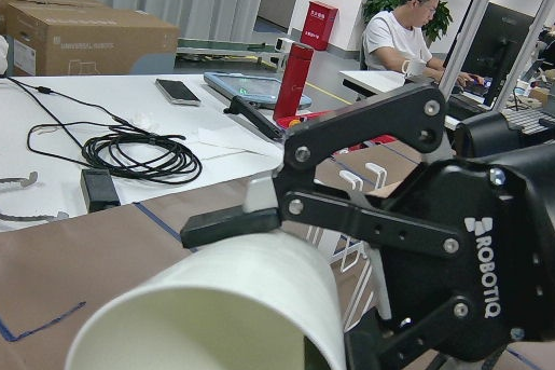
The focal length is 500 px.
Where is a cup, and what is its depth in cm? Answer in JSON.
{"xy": [209, 334], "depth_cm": 19.1}
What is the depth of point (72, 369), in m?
0.146
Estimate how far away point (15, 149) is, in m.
0.894
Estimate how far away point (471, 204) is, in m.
0.180
